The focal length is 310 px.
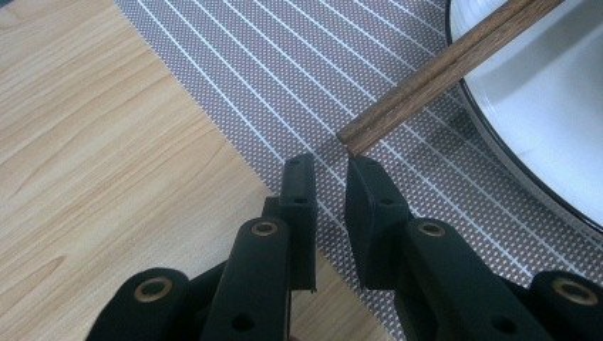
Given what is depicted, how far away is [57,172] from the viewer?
0.150 metres

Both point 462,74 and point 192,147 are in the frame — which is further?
point 192,147

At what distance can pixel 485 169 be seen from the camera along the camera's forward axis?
122 millimetres

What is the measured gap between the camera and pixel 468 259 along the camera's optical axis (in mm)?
60

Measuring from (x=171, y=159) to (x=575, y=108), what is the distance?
0.562 feet

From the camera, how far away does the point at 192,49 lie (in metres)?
0.169

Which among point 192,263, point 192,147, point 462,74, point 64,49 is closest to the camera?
point 462,74

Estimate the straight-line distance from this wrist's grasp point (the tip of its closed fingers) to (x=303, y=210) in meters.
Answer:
0.037

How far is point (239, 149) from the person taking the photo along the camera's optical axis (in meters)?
0.141

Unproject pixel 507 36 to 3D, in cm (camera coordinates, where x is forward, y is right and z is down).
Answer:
(9.5, 6.4, -4.2)

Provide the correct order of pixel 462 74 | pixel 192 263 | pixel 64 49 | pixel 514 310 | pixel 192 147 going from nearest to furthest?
1. pixel 514 310
2. pixel 462 74
3. pixel 192 263
4. pixel 192 147
5. pixel 64 49

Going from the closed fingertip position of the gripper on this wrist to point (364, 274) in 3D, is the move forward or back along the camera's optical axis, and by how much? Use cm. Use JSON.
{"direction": "back", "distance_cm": 3.2}

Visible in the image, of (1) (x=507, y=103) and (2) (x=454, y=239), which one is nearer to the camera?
(2) (x=454, y=239)

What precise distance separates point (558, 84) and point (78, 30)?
0.255 meters

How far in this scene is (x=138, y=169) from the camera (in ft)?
0.474

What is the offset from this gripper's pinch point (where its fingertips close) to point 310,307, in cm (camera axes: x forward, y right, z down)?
(0.1, -0.7, 4.4)

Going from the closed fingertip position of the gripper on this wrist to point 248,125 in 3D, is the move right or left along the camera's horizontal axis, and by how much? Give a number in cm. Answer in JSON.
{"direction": "left", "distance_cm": 3.5}

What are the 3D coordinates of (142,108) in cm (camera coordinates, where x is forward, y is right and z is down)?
(15.8, -8.1, -3.2)

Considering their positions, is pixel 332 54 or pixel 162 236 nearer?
pixel 162 236

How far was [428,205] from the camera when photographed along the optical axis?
0.393ft

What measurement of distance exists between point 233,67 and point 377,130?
0.303 ft

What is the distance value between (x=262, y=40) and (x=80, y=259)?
5.32 inches

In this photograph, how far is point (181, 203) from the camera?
0.443 feet

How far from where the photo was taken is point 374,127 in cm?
10.1

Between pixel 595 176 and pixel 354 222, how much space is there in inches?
3.63

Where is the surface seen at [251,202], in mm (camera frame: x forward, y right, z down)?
(131, -21, 14)

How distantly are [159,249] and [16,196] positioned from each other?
84 millimetres
